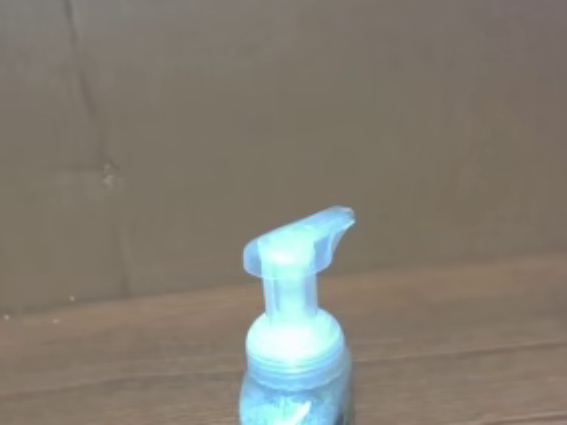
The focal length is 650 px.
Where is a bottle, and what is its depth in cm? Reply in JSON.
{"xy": [298, 394], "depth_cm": 26.4}
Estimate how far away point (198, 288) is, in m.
0.638
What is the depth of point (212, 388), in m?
0.477
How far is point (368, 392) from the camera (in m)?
0.448
